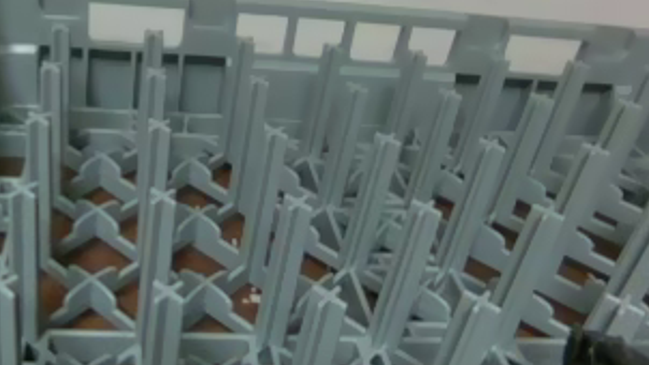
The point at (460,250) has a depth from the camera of 38 cm.
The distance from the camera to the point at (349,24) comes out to 45 cm.
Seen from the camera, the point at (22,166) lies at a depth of 39 cm.
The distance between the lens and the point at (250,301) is 34 cm.
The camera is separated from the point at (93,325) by 30 cm.
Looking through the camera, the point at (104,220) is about 35 cm away.
